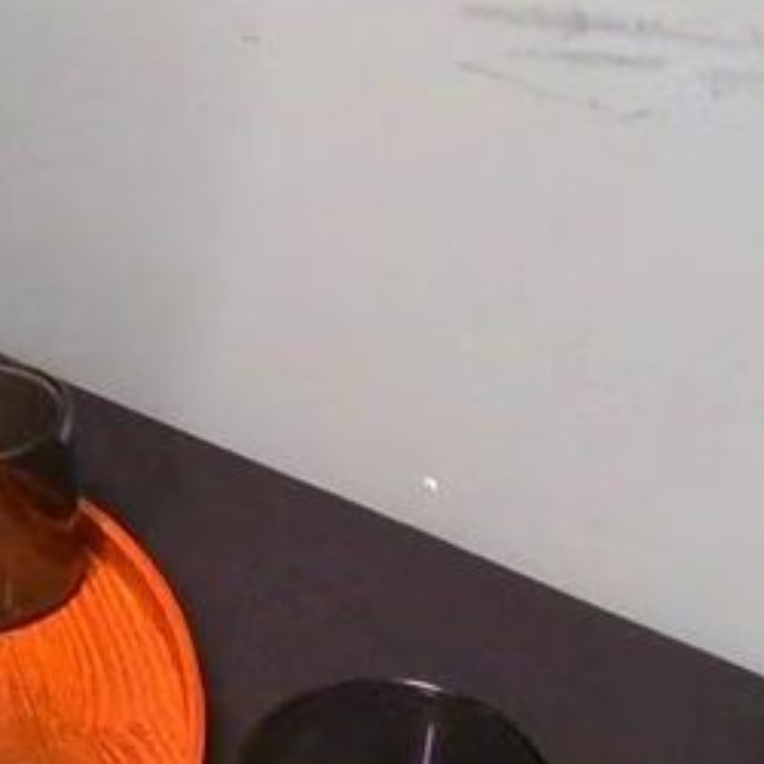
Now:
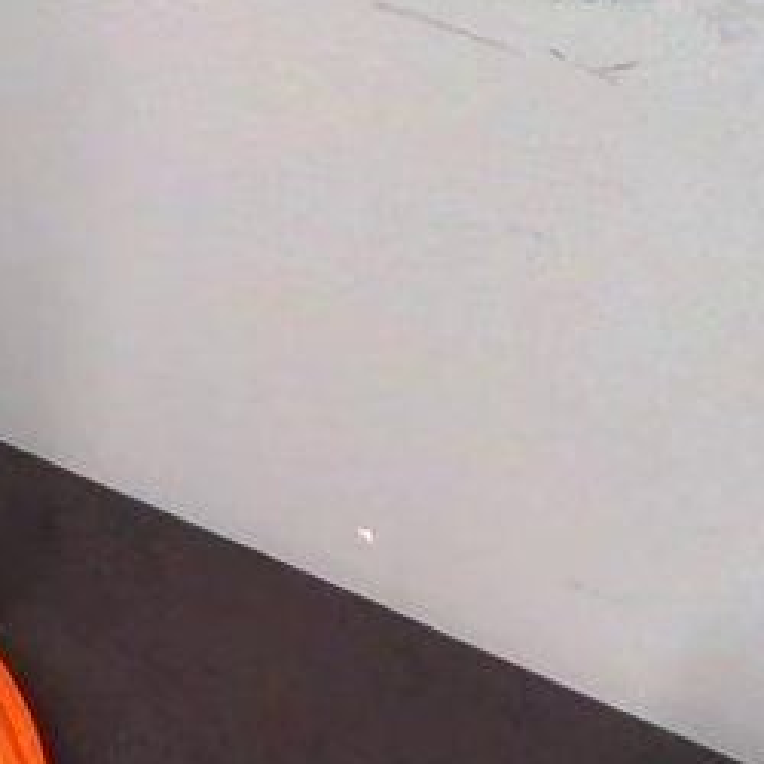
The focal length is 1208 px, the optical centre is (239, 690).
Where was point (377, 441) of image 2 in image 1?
[446, 404]
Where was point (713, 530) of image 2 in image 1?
[709, 471]
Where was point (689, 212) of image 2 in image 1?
[690, 222]
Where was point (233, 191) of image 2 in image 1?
[340, 204]
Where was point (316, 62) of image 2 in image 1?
[411, 106]
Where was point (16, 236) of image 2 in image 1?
[158, 239]
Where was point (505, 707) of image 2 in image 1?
[543, 618]
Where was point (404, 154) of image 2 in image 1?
[477, 177]
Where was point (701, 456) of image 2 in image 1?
[699, 412]
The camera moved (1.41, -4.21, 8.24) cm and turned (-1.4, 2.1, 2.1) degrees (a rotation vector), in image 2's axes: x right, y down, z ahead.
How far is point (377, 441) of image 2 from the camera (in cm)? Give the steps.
In image 1: (446, 404)
Lens distortion: small
Without the rotation = (446, 404) rotated by (1.4, -2.1, -2.1) degrees = (391, 368)
Parallax in y = 368 - 441 = -73 px
Pixels from centre = 368 - 690 = -322 px
Depth = (focal length * move down - pixels from centre * move ahead) / parallax = (1208 * (-4.21) - (-322) * 8.24) / (-73) = (-5085.68 - (-2653.28)) / (-73) = -2432.4 / (-73) = 33.3 cm
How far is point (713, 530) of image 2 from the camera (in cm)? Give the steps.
In image 1: (709, 471)
Lens distortion: small
Without the rotation = (709, 471) rotated by (1.4, -2.1, -2.1) degrees = (652, 427)
Parallax in y = 427 - 530 = -103 px
Pixels from centre = 427 - 690 = -263 px
Depth = (focal length * move down - pixels from centre * move ahead) / parallax = (1208 * (-4.21) - (-263) * 8.24) / (-103) = (-5085.68 - (-2167.12)) / (-103) = -2918.56 / (-103) = 28.3 cm
